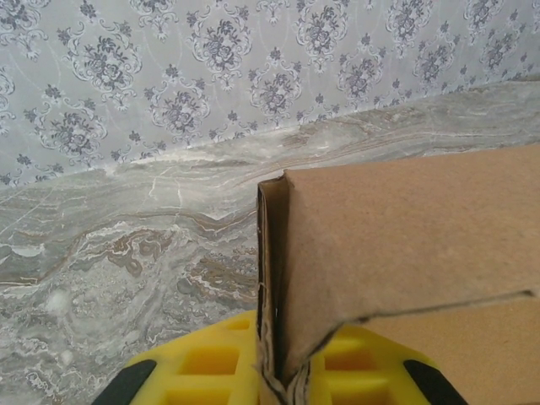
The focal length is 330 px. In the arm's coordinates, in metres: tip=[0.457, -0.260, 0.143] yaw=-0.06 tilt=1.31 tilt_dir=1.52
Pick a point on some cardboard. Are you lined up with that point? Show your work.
Cardboard: at (417, 249)
Where the gripper would land, going straight down: below the image
Gap right in the image ≈ 0.026 m
Gap up in the image ≈ -0.006 m (as if seen from straight overhead; perspective puts the point's pixel above the landing spot)
Image right, in the arm's axes = (cos(yaw), sin(yaw)) = (cos(-0.06), sin(-0.06)) = (0.998, -0.060)
Image up, in the arm's axes = (-sin(yaw), cos(yaw)) = (0.060, 0.998)
Move = gap right × image right + gap up × image up = 0.026 × (0.998, -0.060) + (-0.006) × (0.060, 0.998) = (0.026, -0.008) m
New position = tip + move = (0.457, -0.260) + (0.026, -0.008) = (0.483, -0.268) m
Length of the move = √(0.026² + (-0.008)²) = 0.027 m
Lined up (within 0.02 m)? 0.027 ≥ 0.02, so no
